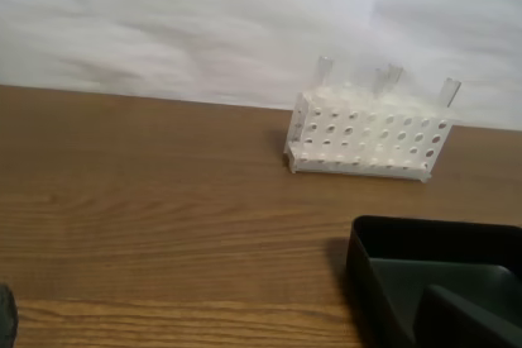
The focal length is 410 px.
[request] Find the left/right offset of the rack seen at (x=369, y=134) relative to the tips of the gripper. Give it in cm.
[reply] Roughly 17.2 centimetres right.
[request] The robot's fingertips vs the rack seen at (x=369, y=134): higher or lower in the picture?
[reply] The robot's fingertips are lower in the picture.
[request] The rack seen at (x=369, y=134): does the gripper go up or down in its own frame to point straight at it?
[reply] Move down.
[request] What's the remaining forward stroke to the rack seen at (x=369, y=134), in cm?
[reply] Still 37.4 centimetres.
